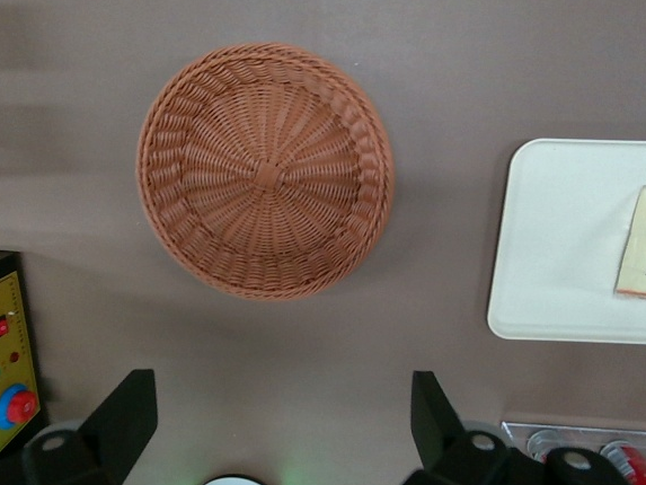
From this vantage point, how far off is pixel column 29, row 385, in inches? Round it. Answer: It's 25 inches away.
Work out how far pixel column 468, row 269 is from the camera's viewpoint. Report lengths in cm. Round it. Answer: It's 57 centimetres away.
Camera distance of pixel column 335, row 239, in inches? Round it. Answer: Around 21 inches.
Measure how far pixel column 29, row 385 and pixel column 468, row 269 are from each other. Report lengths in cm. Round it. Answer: That's roughly 64 centimetres.
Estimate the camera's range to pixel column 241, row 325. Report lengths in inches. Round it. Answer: Its depth is about 24 inches.
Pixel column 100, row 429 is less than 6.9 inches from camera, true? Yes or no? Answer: Yes.
